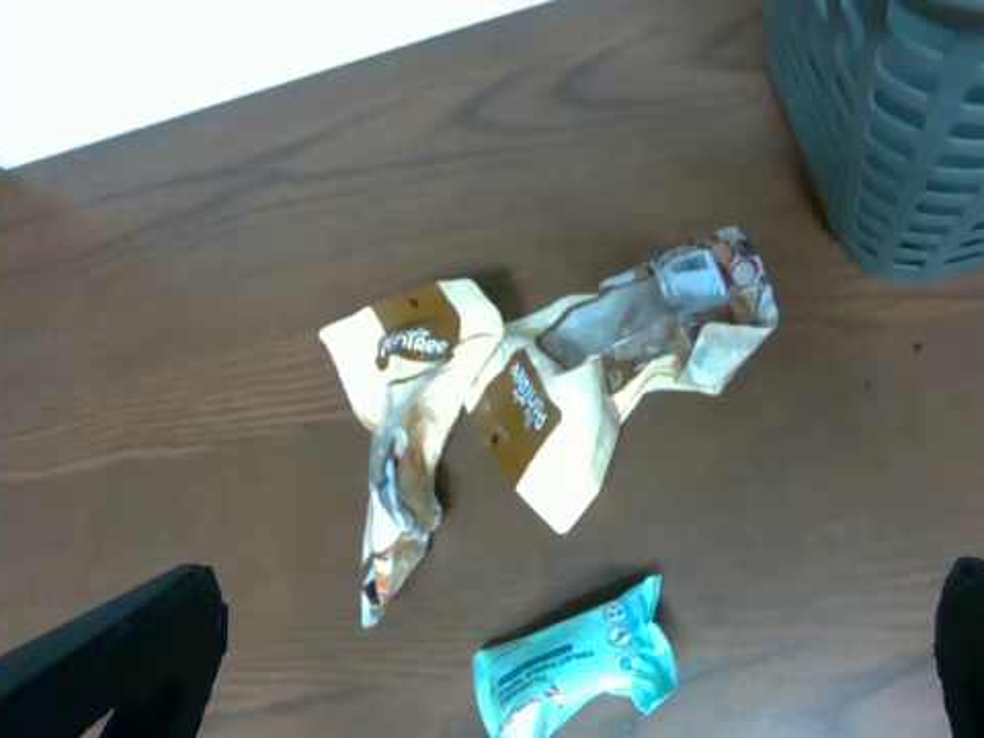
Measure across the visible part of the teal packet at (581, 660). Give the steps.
Actual size ≈ 11.6 cm
Edges: (475, 685), (667, 640)
Size in pixels = √((667 - 475)² + (685 - 640)²) = 197 px
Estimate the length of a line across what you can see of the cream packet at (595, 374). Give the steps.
Actual size ≈ 22.3 cm
Edges: (499, 463), (745, 237)
Size in pixels = √((745 - 499)² + (463 - 237)²) = 334 px
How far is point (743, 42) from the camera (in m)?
0.513
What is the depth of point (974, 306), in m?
0.406
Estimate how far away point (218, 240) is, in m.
0.594
